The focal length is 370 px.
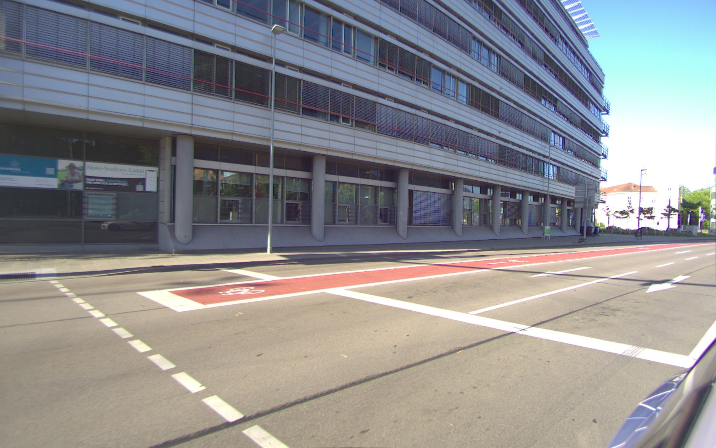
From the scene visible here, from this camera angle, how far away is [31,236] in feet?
41.8

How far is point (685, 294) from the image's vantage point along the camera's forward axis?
8034mm

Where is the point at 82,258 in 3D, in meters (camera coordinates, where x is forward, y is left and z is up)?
(11.53, 8.41, -1.15)

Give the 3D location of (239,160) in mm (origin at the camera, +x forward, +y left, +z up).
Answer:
(15847, 4865, 2439)

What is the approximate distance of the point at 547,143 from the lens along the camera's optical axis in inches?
1387

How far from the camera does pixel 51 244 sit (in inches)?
513

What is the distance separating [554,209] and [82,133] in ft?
138

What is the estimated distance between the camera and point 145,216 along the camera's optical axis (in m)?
14.5

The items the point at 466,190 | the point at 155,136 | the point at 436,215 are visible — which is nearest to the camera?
the point at 155,136

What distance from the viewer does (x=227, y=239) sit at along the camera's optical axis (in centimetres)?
1491

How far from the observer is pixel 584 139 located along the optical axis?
44.6 m

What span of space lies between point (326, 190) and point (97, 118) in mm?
9997

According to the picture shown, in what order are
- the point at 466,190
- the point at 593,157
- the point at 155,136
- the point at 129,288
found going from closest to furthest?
1. the point at 129,288
2. the point at 155,136
3. the point at 466,190
4. the point at 593,157

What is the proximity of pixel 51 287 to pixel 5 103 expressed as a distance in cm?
643

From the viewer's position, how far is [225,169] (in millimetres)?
15478

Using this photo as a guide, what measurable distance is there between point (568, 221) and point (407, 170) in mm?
30099

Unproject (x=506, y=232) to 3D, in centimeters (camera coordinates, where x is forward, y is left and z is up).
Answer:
(3090, -1284, -99)

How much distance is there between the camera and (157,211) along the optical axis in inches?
578

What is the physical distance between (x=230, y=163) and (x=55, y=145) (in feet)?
19.3

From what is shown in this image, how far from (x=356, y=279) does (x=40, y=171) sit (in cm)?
1182

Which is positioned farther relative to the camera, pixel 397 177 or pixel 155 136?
pixel 397 177

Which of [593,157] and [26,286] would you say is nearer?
[26,286]

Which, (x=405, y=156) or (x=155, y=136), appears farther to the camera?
(x=405, y=156)
